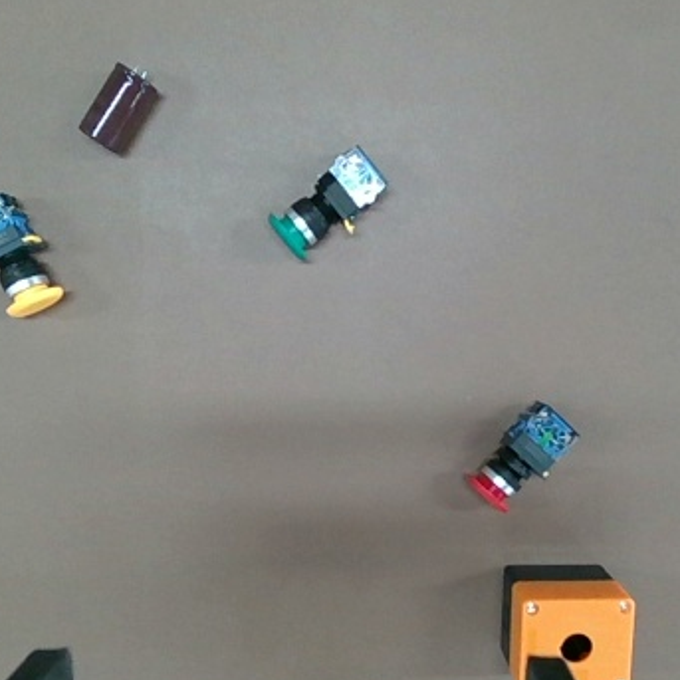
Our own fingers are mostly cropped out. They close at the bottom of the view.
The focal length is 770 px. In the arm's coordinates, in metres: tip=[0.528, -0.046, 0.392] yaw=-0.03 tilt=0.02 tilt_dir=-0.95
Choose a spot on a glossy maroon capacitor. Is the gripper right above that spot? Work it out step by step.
Glossy maroon capacitor: pixel (127, 96)
Going straight down, the gripper lands at: (330, 404)
Gap right in the image ≈ -0.128 m
Gap up in the image ≈ 0.208 m
Image right, in the arm's axes = (cos(yaw), sin(yaw)) = (cos(-0.03), sin(-0.03)) = (1.000, -0.030)
Image up, in the arm's axes = (-sin(yaw), cos(yaw)) = (0.030, 1.000)
Move = gap right × image right + gap up × image up = -0.128 × (1.000, -0.030) + 0.208 × (0.030, 1.000) = (-0.122, 0.212) m
New position = tip + move = (0.528, -0.046) + (-0.122, 0.212) = (0.406, 0.166) m
Distance to move = √((-0.122)² + 0.212²) = 0.245 m
Lined up (within 0.02 m)? 0.245 ≥ 0.02, so no
